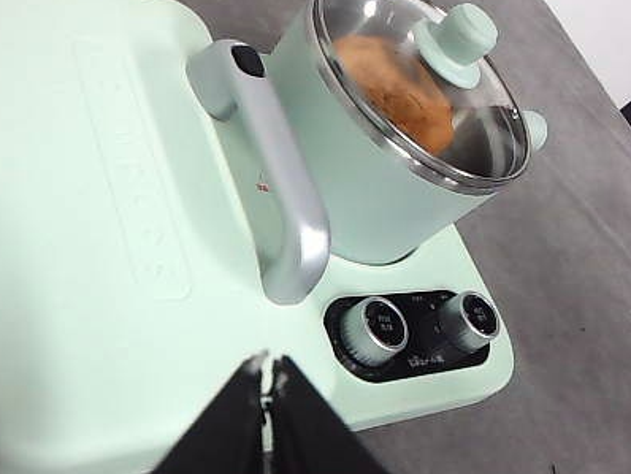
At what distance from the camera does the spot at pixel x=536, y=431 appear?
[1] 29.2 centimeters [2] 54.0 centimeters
[2] 54.0 centimeters
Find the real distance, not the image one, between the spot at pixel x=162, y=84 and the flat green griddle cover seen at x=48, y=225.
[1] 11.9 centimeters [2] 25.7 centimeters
[1] 11.9 centimeters
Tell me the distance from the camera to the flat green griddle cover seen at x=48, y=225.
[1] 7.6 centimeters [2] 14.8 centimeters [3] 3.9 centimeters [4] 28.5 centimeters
[4] 28.5 centimeters
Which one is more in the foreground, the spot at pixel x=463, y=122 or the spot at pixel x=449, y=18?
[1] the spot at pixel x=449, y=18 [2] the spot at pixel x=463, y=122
[1] the spot at pixel x=449, y=18
